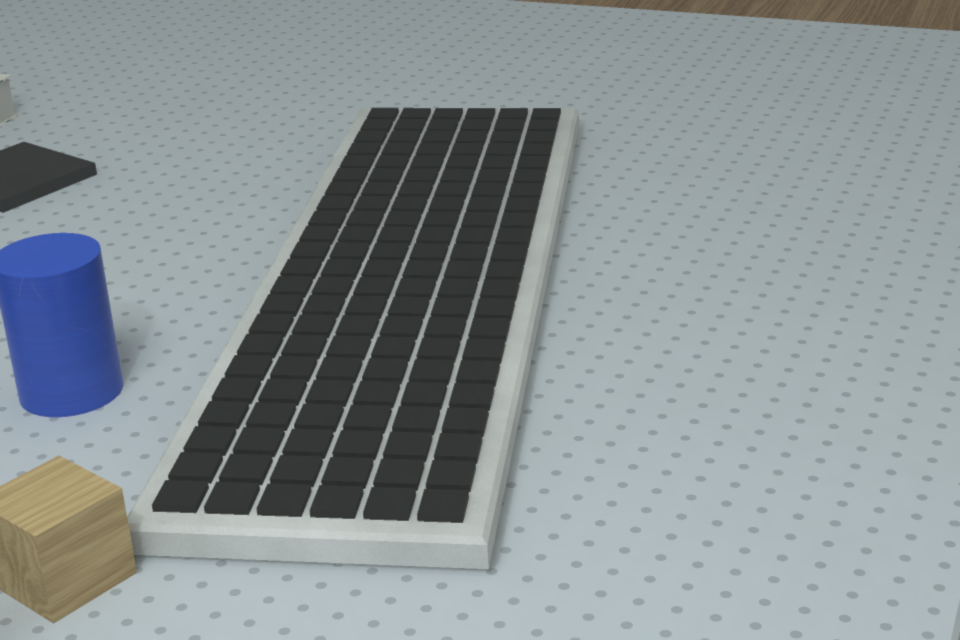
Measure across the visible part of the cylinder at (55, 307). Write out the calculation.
Physical size ~ 7.6 cm
Edge pixels: (43, 234), (73, 415)
Size in pixels = sqrt((73 - 43)**2 + (415 - 234)**2) = 183 px
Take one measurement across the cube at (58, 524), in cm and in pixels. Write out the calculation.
Physical size ~ 5.3 cm
Edge pixels: (47, 461), (73, 611)
Size in pixels = sqrt((73 - 47)**2 + (611 - 461)**2) = 152 px
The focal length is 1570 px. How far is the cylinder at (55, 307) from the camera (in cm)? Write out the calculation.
Distance = focal length * physical size / size in pixels = 1570 * 7.6 / 183 = 65.2 cm
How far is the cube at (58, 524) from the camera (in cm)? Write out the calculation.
Distance = focal length * physical size / size in pixels = 1570 * 5.3 / 152 = 54.7 cm
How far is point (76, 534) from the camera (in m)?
0.521
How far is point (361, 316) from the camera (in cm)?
67.9
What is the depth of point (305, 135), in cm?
93.2
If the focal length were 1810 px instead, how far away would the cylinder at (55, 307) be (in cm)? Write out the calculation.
Distance = focal length * physical size / size in pixels = 1810 * 7.6 / 183 = 75.2 cm
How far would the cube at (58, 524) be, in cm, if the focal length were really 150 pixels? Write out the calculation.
Distance = focal length * physical size / size in pixels = 150 * 5.3 / 152 = 5.2 cm
